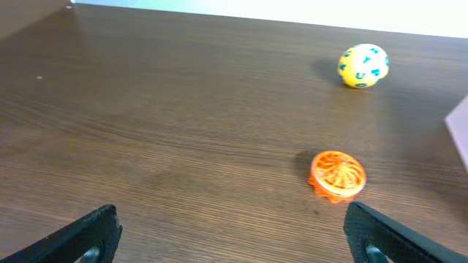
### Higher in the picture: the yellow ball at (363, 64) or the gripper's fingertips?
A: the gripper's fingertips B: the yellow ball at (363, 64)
B

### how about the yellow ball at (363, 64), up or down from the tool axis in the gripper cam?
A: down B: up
B

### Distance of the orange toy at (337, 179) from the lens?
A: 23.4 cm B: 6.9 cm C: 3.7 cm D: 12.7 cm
A

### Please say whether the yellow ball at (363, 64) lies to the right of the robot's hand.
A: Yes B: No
A

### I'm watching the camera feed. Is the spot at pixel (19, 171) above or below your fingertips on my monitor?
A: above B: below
A

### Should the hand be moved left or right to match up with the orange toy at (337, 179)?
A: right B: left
A

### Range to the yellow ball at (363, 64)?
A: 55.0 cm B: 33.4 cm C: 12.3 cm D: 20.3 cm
B

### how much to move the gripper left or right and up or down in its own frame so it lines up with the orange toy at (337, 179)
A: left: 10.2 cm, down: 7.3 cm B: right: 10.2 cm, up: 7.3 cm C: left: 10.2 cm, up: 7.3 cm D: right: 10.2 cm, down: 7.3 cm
D

